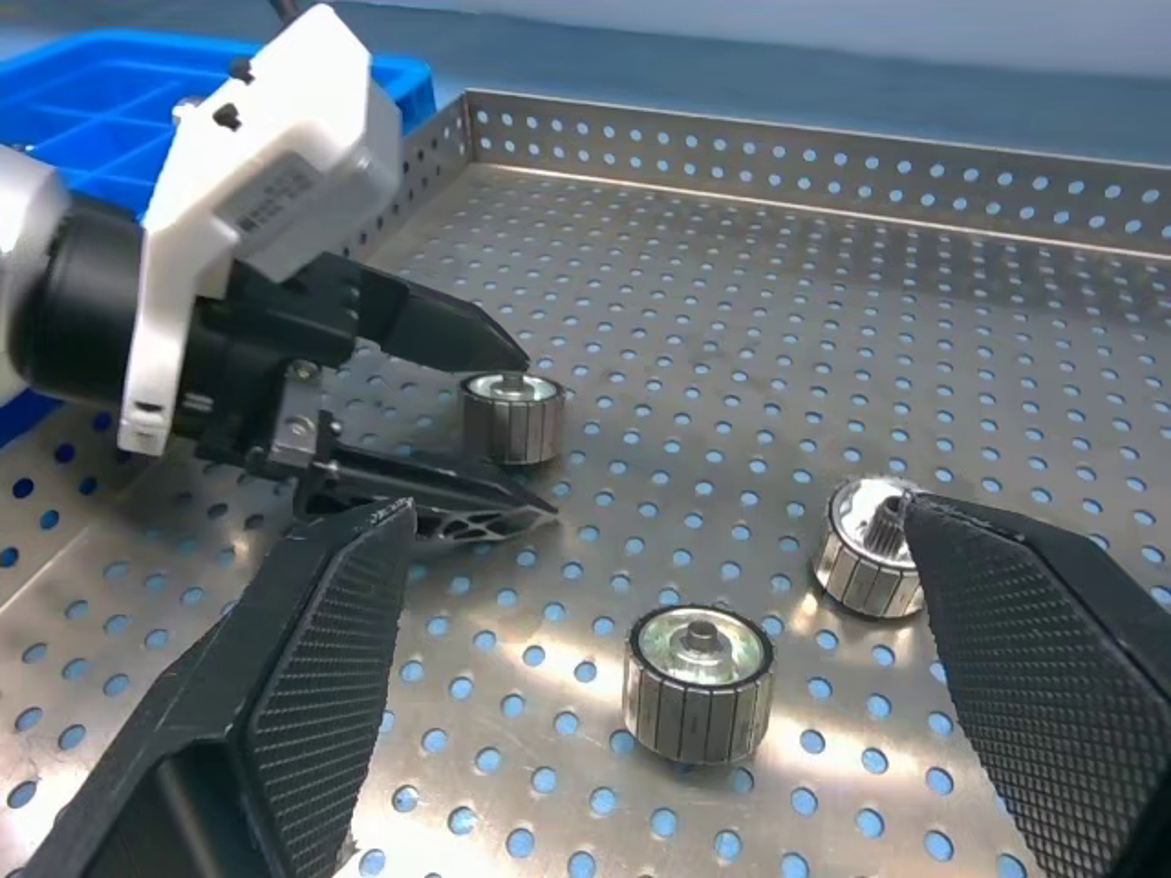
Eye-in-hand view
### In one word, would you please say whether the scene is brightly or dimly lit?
Brightly

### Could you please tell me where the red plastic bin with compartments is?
The plastic bin with compartments is actually blue, and it is at the upper left, behind the other gripper.

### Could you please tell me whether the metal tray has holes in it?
Yes, it does.

### What's the depth of the roller at (x=696, y=683) in this frame in centimeters?
I'd estimate 18 centimetres.

### Find the true width of the roller at (x=696, y=683). Report lengths in centimeters.
My estimate is 4 centimetres.

